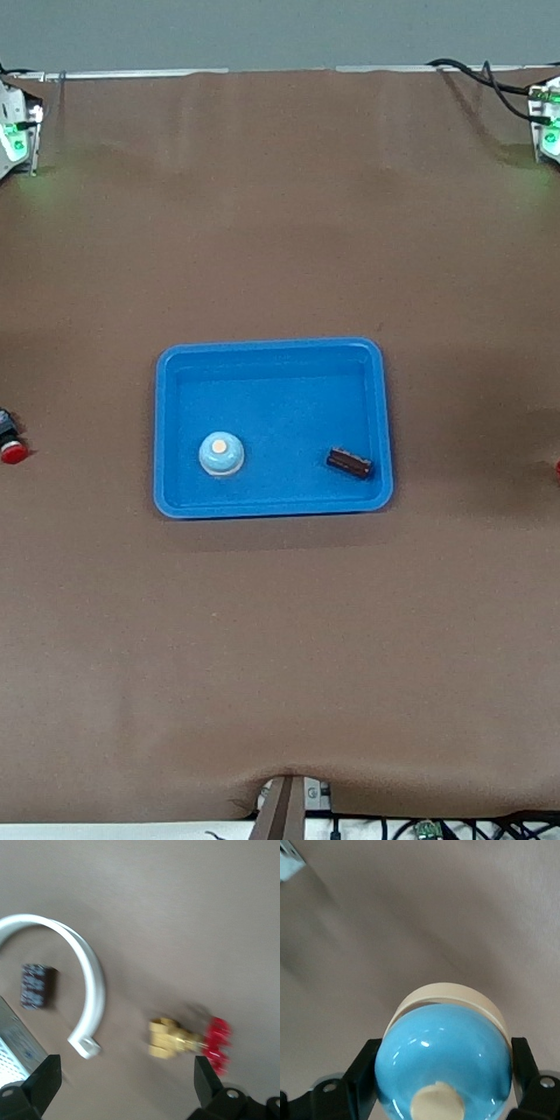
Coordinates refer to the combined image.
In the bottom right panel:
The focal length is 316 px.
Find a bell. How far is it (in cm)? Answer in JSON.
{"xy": [441, 1053], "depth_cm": 11.4}
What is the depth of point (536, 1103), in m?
0.100
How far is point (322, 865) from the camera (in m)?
0.216
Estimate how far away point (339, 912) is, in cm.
22.0
